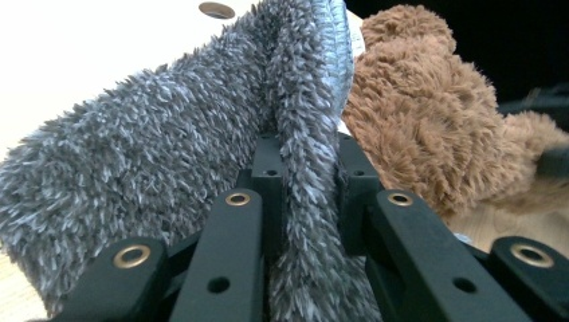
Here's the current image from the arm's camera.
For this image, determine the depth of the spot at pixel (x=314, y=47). 10.2cm
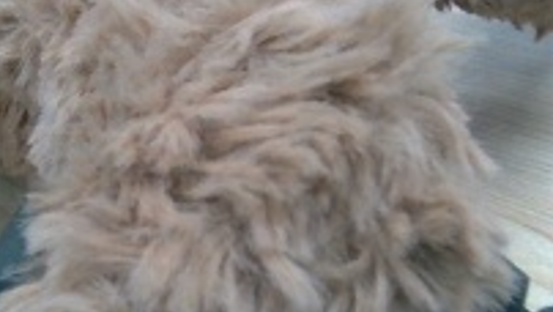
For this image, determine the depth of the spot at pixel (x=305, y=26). 7.3cm
